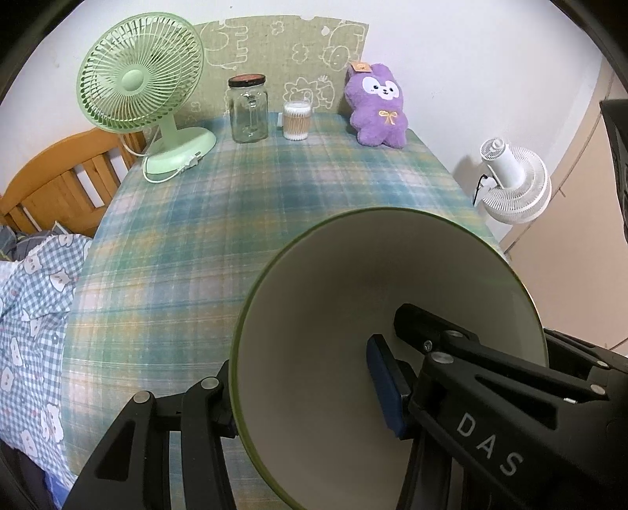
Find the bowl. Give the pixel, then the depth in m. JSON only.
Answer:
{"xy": [353, 314], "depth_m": 0.115}

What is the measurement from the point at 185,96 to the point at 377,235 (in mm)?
387

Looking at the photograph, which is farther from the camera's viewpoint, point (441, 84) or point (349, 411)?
point (441, 84)

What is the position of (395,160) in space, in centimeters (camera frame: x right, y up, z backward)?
(15.9, 22.9, -43.2)

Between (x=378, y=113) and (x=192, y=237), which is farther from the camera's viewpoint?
(x=378, y=113)

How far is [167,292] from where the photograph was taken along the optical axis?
0.799 feet

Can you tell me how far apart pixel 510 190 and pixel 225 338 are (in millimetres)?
815

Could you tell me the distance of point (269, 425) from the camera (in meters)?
0.066

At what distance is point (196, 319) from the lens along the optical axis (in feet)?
0.762

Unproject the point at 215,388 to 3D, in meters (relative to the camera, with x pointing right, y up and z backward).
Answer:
(-0.036, -0.041, -0.073)

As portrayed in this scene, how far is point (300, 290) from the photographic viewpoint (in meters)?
0.091

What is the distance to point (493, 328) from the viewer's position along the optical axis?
93 mm

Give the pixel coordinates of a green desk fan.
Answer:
[137,82]

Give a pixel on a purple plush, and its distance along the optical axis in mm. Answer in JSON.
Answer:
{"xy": [379, 106], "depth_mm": 397}

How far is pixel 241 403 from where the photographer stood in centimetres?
5.8

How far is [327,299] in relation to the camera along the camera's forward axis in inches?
4.15

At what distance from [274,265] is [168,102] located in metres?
0.374

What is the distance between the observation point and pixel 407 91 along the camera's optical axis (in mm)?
462

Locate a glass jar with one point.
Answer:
(249, 110)

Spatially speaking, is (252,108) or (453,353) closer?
(453,353)

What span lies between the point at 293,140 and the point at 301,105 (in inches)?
3.05
